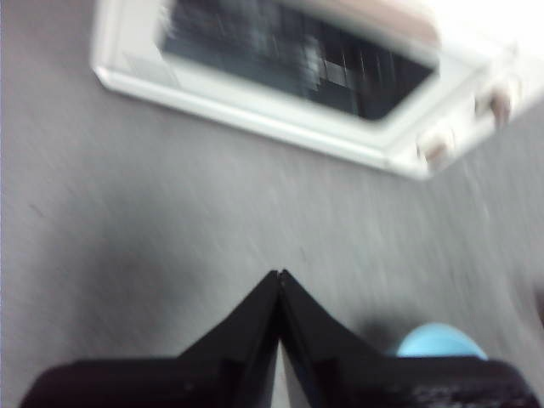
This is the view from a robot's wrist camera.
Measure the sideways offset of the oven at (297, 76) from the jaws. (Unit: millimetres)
15 mm right, approximately.
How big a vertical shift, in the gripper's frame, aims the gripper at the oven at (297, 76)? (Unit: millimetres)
58 mm up in the tool frame.
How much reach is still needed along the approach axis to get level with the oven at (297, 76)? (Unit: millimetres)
245 mm ahead.
